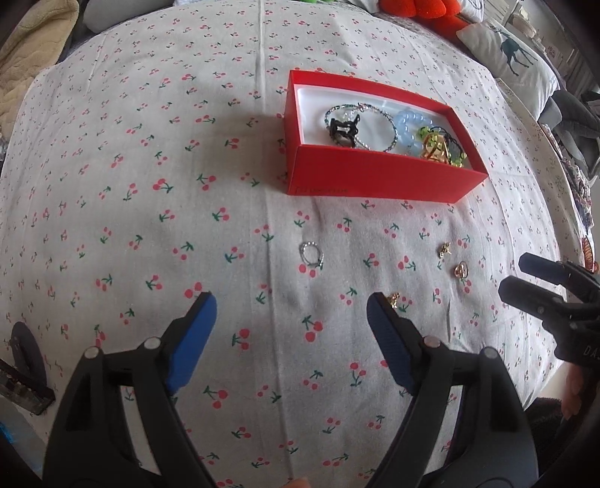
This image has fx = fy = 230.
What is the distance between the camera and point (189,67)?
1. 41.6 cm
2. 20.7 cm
2
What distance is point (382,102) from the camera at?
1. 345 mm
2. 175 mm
2
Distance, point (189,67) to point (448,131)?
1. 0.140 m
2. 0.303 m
2
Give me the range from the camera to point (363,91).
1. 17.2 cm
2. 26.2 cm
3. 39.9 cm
1
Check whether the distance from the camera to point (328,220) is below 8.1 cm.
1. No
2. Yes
1
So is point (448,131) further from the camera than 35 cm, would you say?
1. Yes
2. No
2
